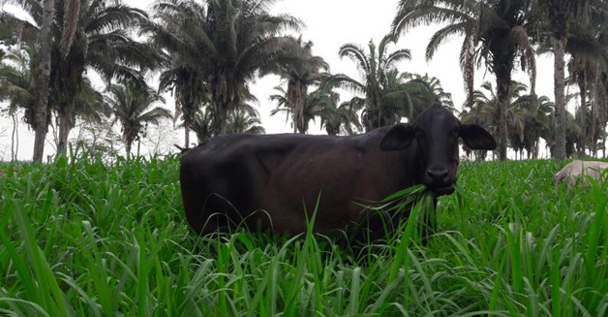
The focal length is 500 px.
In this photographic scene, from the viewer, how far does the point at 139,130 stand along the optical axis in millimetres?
43969

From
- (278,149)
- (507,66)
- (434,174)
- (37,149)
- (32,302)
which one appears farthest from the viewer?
(507,66)

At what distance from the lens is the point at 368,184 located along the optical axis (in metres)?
3.34

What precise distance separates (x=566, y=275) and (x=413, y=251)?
0.86m

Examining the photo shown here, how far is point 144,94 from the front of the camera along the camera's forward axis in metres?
25.7

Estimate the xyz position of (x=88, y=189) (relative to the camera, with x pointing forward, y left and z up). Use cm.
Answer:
(438, 190, -27)

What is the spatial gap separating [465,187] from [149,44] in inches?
836

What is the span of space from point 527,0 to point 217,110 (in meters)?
15.0

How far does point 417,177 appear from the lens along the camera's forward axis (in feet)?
10.6

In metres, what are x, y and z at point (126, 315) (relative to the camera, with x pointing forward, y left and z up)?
(1.71, 0.61, -0.54)

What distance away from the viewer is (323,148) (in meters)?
3.60

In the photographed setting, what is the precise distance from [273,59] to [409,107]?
922cm

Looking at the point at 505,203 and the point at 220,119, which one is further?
the point at 220,119

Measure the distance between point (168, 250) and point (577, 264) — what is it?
212 centimetres

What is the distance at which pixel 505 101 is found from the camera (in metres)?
21.6

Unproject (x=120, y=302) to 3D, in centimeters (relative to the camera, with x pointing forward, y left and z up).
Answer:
(184, 68, -54)

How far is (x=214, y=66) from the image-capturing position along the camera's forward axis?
24.0 meters

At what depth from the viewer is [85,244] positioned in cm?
253

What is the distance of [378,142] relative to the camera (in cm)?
346

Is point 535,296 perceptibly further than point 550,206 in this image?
No

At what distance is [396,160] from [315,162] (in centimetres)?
57

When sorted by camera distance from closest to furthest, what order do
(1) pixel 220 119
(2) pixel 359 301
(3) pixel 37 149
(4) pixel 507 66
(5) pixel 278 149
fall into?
(2) pixel 359 301 < (5) pixel 278 149 < (3) pixel 37 149 < (4) pixel 507 66 < (1) pixel 220 119

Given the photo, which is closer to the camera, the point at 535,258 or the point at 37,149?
the point at 535,258
